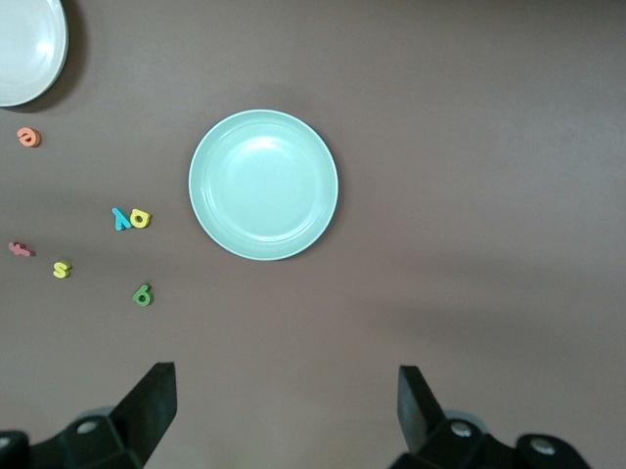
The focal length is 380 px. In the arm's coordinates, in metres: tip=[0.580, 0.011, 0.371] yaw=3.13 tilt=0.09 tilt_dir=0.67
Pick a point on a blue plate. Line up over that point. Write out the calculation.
Blue plate: pixel (264, 185)
Where the gripper would land: (324, 232)
Offset right in the image ~ -0.081 m
Offset up in the image ~ 0.067 m
Image right, in the arm's axes = (cos(yaw), sin(yaw)) = (cos(3.13), sin(3.13)) = (-1.000, 0.012)
Image up, in the arm's axes = (-sin(yaw), cos(yaw)) = (-0.012, -1.000)
Move = offset right * image right + offset up * image up = -0.081 * (-1.000, 0.012) + 0.067 * (-0.012, -1.000) = (0.080, -0.068) m
Goal = tip + move = (0.580, 0.011) + (0.080, -0.068) = (0.660, -0.057) m
Length of the move = sqrt(0.080**2 + (-0.068)**2) = 0.105 m
Already lined up (within 0.02 m)? 0.105 >= 0.02, so no
